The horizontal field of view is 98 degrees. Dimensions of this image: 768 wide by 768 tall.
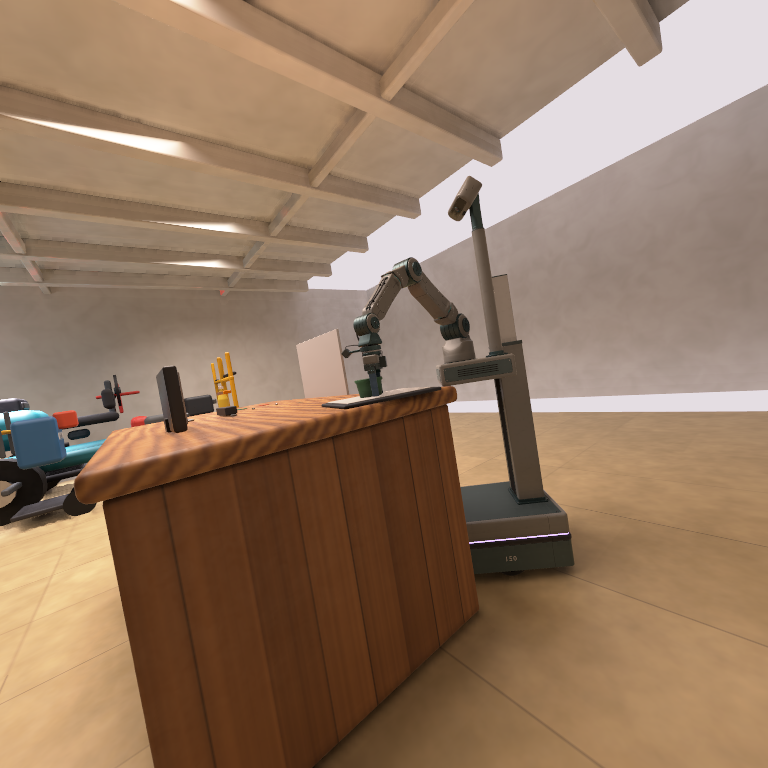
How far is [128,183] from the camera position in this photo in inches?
135.62

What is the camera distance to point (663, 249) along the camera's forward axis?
4396mm

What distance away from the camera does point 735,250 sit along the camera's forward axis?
3903mm

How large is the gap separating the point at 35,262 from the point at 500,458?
256.46 inches

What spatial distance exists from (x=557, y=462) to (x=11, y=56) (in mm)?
4637

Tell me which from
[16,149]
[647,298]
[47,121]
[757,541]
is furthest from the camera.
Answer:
[647,298]

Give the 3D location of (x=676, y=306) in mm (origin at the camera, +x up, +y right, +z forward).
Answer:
(1022, 3855, 4380)

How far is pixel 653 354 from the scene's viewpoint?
182.76 inches

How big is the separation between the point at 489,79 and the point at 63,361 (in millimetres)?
7151

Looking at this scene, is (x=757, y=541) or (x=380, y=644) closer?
(x=380, y=644)

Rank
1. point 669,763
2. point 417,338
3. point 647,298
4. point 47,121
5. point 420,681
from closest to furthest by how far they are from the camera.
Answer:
point 669,763, point 420,681, point 47,121, point 647,298, point 417,338

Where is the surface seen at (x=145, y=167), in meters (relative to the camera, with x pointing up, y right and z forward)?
(2.122, -2.338, 3.257)

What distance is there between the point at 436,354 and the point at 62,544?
6675mm

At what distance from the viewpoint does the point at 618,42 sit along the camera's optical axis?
2.722 meters

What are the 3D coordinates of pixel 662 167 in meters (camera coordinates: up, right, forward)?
(2.792, 3.591, 4.285)

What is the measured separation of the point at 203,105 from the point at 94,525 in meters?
3.676

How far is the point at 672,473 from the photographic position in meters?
2.104

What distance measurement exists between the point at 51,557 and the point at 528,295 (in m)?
6.676

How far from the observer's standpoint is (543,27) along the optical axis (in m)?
2.489

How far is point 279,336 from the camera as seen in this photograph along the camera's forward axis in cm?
782.2

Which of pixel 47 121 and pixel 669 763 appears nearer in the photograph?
pixel 669 763

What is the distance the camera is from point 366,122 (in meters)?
2.874

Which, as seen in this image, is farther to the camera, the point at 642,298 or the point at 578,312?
the point at 578,312
